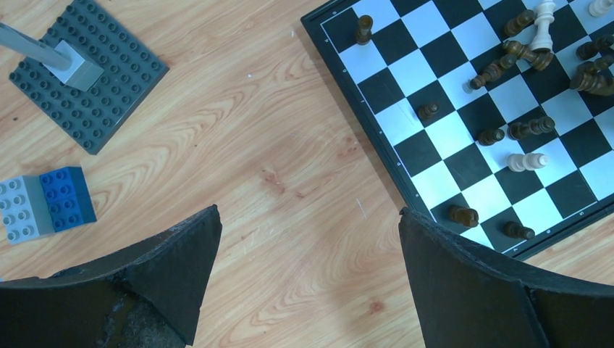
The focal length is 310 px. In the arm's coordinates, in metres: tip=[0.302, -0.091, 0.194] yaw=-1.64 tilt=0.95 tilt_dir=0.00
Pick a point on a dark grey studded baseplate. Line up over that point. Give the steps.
Dark grey studded baseplate: at (90, 114)
Spot straight below the gripper: (326, 202)
Gap right in the picture ≈ -0.257 m
Gap up in the picture ≈ 0.092 m
Picture right, in the arm's axes = (cos(yaw), sin(yaw)) = (cos(-1.64), sin(-1.64)) = (-0.069, -0.998)
Picture up, in the arm's axes = (-sin(yaw), cos(yaw)) = (0.998, -0.069)
Move = gap right * picture right + gap up * picture up = -0.257 * (-0.069, -0.998) + 0.092 * (0.998, -0.069) = (0.110, 0.250) m
Goal = tip + move = (0.302, -0.091) + (0.110, 0.250) = (0.412, 0.159) m
Length of the move = sqrt(0.110^2 + 0.250^2) = 0.273 m
Lined up already (within 0.02 m)? 0.273 >= 0.02, so no
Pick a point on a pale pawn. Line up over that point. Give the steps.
Pale pawn: at (531, 161)
Spot straight below the gripper: (326, 202)
Gap right in the picture ≈ 0.179 m
Gap up in the picture ≈ 0.039 m
Picture right, in the arm's axes = (cos(yaw), sin(yaw)) = (cos(-1.64), sin(-1.64)) = (-0.069, -0.998)
Picture up, in the arm's axes = (-sin(yaw), cos(yaw)) = (0.998, -0.069)
Move = gap right * picture right + gap up * picture up = 0.179 * (-0.069, -0.998) + 0.039 * (0.998, -0.069) = (0.027, -0.181) m
Goal = tip + move = (0.302, -0.091) + (0.027, -0.181) = (0.329, -0.272) m
Length of the move = sqrt(0.027^2 + (-0.181)^2) = 0.183 m
Lined up already (within 0.02 m)? 0.183 >= 0.02, so no
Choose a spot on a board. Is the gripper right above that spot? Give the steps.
Board: at (438, 39)
Spot straight below the gripper: (326, 202)
Gap right in the picture ≈ 0.109 m
Gap up in the picture ≈ 0.162 m
Picture right, in the arm's axes = (cos(yaw), sin(yaw)) = (cos(-1.64), sin(-1.64)) = (-0.069, -0.998)
Picture up, in the arm's axes = (-sin(yaw), cos(yaw)) = (0.998, -0.069)
Move = gap right * picture right + gap up * picture up = 0.109 * (-0.069, -0.998) + 0.162 * (0.998, -0.069) = (0.154, -0.120) m
Goal = tip + move = (0.302, -0.091) + (0.154, -0.120) = (0.456, -0.211) m
Length of the move = sqrt(0.154^2 + (-0.120)^2) = 0.195 m
Lined up (within 0.02 m)? 0.195 >= 0.02, so no
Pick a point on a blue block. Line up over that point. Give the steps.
Blue block: at (71, 210)
Spot straight below the gripper: (326, 202)
Gap right in the picture ≈ -0.267 m
Gap up in the picture ≈ -0.012 m
Picture right, in the arm's axes = (cos(yaw), sin(yaw)) = (cos(-1.64), sin(-1.64)) = (-0.069, -0.998)
Picture up, in the arm's axes = (-sin(yaw), cos(yaw)) = (0.998, -0.069)
Move = gap right * picture right + gap up * picture up = -0.267 * (-0.069, -0.998) + (-0.012) * (0.998, -0.069) = (0.006, 0.267) m
Goal = tip + move = (0.302, -0.091) + (0.006, 0.267) = (0.308, 0.176) m
Length of the move = sqrt(0.006^2 + 0.267^2) = 0.267 m
Lined up already (within 0.02 m)? 0.267 >= 0.02, so no
